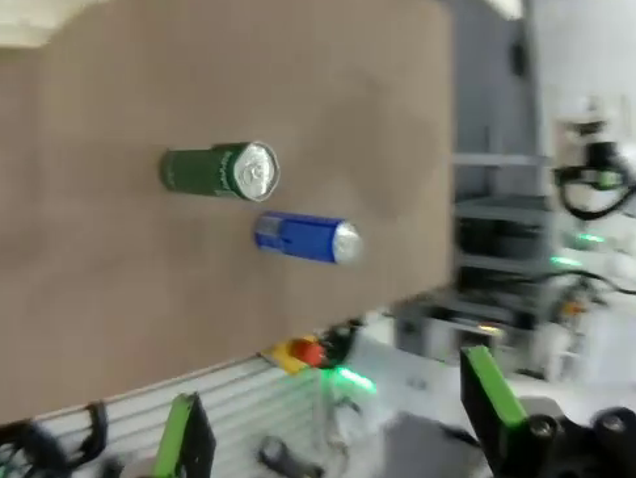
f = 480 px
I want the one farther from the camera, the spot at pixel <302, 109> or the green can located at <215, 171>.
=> spot at pixel <302, 109>
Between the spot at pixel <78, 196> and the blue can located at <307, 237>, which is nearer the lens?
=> spot at pixel <78, 196>
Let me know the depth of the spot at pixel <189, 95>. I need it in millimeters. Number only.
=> 514
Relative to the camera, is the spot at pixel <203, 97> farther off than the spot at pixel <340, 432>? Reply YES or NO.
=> NO
